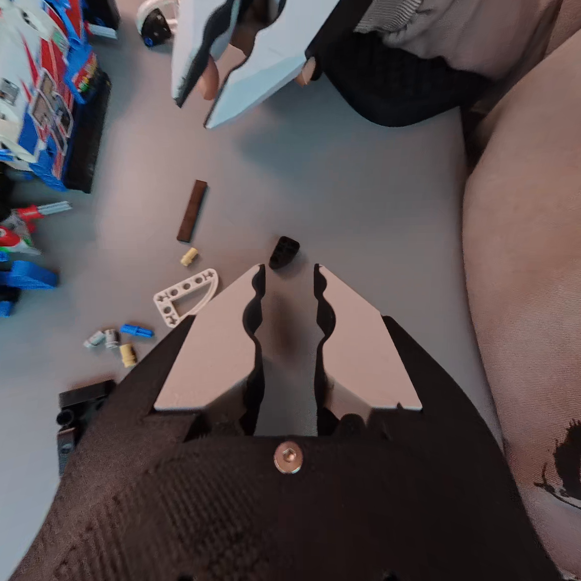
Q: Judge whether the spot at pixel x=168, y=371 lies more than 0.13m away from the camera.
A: No.
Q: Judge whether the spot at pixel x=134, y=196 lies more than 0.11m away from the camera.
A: Yes.
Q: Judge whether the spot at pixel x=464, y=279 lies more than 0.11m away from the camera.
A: Yes.
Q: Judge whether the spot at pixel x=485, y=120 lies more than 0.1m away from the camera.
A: Yes.
